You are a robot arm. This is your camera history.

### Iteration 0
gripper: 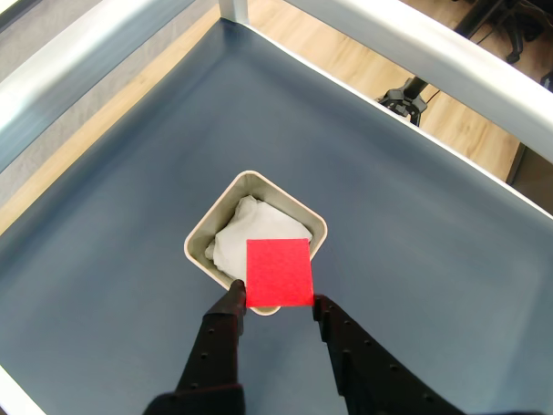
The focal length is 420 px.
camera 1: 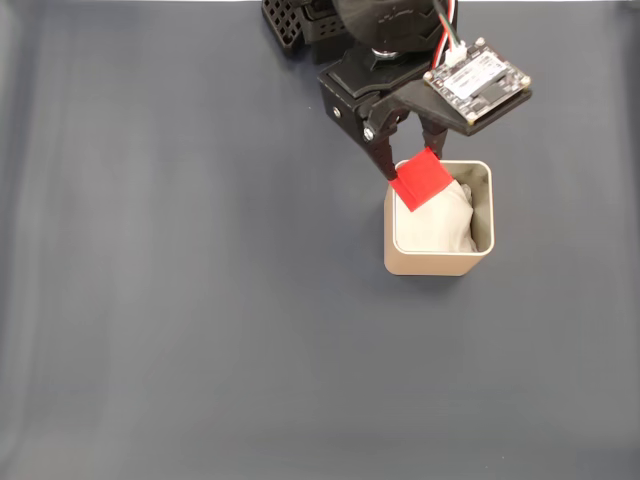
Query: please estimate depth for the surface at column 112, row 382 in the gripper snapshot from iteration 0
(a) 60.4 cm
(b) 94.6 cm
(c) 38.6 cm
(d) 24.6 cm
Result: (d) 24.6 cm

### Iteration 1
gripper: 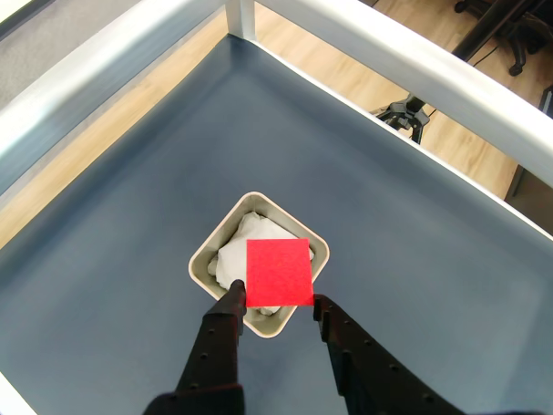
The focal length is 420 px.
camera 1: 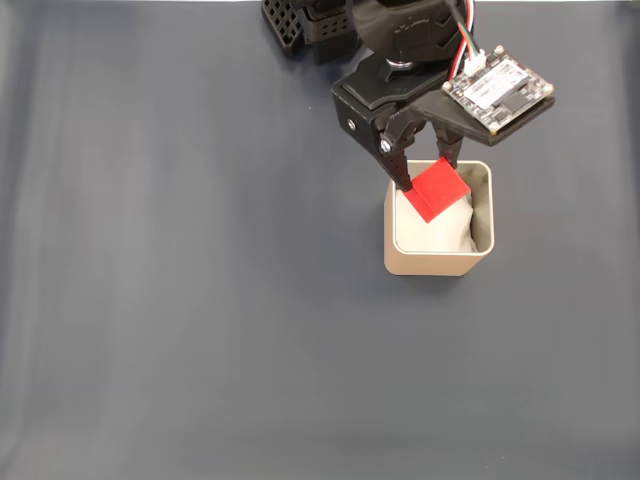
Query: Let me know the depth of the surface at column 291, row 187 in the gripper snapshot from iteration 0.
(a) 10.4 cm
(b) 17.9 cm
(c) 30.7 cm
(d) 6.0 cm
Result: (c) 30.7 cm
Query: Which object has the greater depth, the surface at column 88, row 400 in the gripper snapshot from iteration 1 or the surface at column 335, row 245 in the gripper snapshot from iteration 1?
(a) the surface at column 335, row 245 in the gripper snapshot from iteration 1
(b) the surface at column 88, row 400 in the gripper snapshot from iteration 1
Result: (a) the surface at column 335, row 245 in the gripper snapshot from iteration 1
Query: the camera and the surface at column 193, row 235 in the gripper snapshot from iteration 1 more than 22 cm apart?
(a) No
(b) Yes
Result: (b) Yes
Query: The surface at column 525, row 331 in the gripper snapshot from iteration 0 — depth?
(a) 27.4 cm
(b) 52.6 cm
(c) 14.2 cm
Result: (a) 27.4 cm
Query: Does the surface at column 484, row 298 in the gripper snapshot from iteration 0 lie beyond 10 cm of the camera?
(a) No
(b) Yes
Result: (b) Yes
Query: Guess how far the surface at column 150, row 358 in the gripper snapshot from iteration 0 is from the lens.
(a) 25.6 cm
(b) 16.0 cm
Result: (a) 25.6 cm
